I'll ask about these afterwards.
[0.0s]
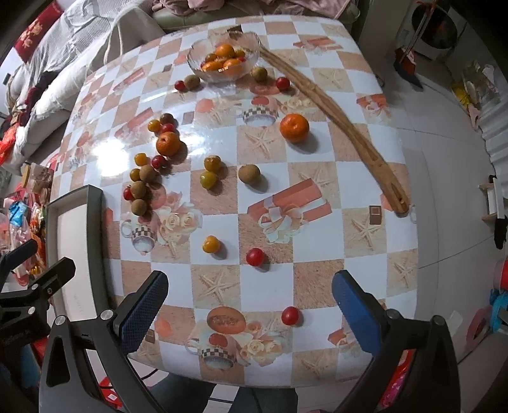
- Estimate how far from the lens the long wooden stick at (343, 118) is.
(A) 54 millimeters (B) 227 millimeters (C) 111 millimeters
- B
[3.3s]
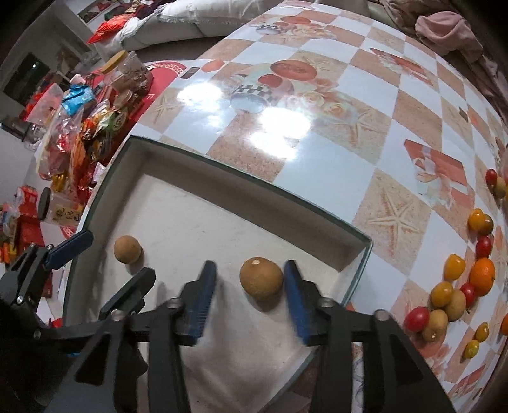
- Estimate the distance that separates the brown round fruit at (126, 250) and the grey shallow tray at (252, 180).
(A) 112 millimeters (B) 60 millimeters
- A
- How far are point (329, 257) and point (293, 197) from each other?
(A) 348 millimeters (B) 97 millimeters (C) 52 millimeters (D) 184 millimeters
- C
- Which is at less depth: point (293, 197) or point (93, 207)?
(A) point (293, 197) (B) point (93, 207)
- A
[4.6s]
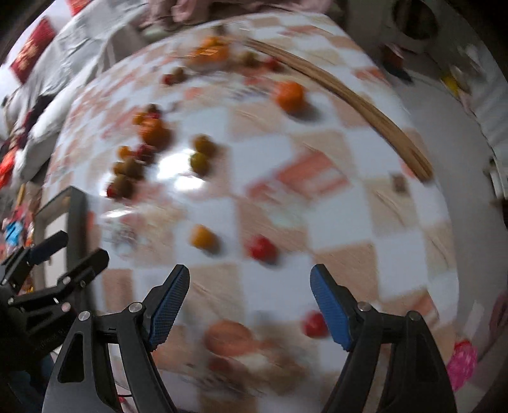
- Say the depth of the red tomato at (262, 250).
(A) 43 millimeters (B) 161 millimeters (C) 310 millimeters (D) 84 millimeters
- B
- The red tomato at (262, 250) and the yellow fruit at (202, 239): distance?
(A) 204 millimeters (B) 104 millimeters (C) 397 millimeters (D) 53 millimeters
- D
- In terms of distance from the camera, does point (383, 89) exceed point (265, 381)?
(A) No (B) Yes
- B
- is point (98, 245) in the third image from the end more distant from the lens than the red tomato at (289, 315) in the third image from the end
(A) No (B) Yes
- B
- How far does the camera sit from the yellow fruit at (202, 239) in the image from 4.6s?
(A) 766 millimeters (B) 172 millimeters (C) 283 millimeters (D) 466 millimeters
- B
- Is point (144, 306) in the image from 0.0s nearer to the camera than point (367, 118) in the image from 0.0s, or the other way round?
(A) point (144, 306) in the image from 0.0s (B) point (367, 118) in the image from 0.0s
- A
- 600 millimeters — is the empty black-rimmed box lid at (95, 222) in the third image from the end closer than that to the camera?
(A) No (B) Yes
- B
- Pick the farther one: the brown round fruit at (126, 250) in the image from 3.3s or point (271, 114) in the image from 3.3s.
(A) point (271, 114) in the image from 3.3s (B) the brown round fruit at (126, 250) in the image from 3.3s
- A
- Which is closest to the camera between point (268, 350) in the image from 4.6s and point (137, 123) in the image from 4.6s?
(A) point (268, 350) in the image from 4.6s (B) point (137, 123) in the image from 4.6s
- A
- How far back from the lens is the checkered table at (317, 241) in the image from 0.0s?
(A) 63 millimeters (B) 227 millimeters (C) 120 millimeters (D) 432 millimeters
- B
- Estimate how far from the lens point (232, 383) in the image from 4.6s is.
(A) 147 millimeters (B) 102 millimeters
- A
